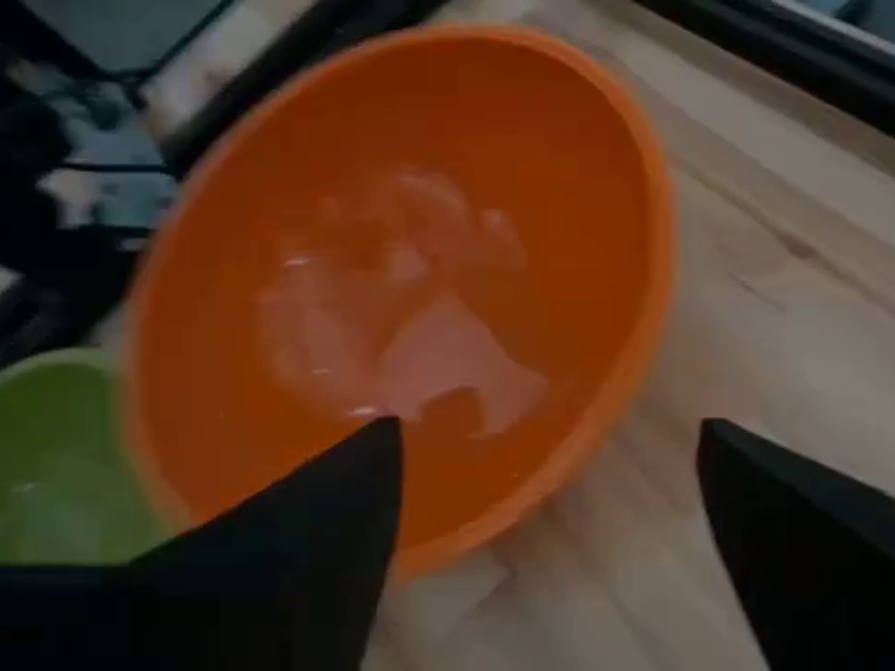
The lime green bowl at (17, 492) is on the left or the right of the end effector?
Left.

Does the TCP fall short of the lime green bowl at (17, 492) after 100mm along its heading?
Yep.

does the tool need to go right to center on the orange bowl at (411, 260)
Nope.

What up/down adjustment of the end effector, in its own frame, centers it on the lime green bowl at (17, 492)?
147mm down.

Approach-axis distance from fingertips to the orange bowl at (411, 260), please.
Around 196mm.

